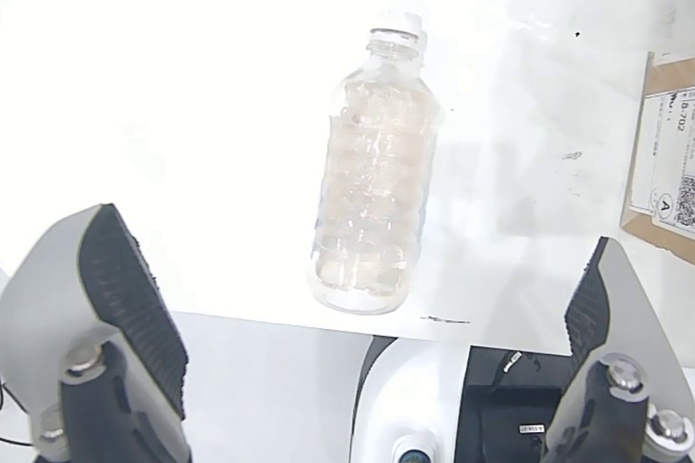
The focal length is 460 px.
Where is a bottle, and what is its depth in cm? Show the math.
Pixel: (383, 114)
Endpoints: (326, 156), (431, 169)
Size in pixels = √((431 - 326)² + (169 - 156)²) = 106 px
Actual size ≈ 6.5 cm
Distance from the camera = focal length × actual size / size in pixels = 460 × 6.5 / 106 = 28.2 cm
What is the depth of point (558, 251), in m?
0.328
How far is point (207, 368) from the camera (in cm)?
105.5
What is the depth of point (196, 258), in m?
0.343
